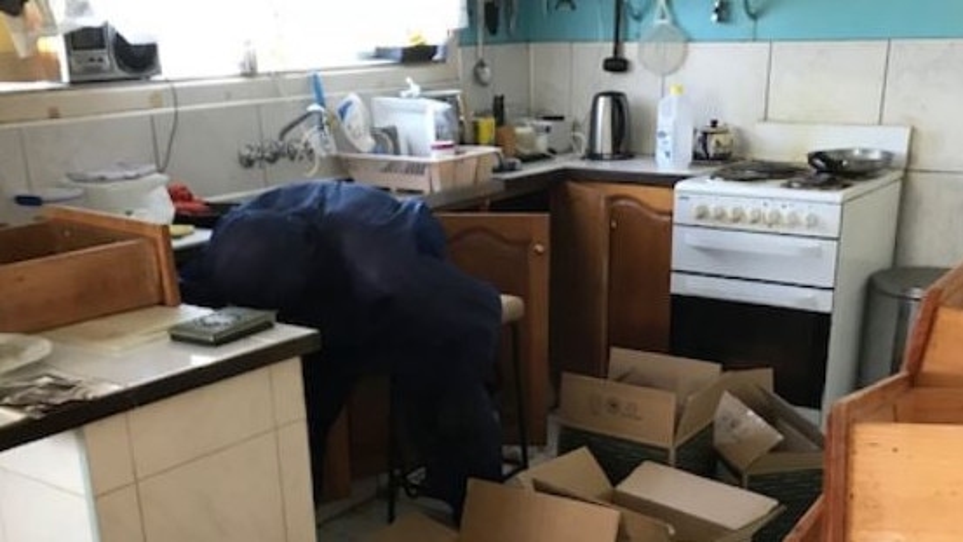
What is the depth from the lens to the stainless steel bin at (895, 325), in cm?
311.3
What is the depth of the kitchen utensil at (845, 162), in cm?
317.4
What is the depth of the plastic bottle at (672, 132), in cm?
349.0
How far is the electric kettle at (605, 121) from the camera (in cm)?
368.6
